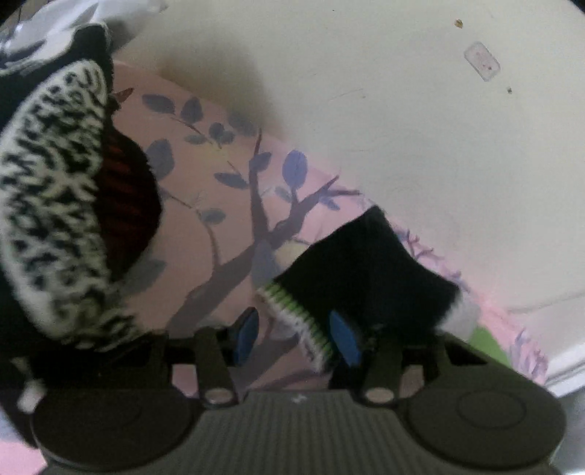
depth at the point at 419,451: 40 mm.
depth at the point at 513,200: 239 mm.
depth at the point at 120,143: 104 mm.
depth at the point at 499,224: 268 mm.
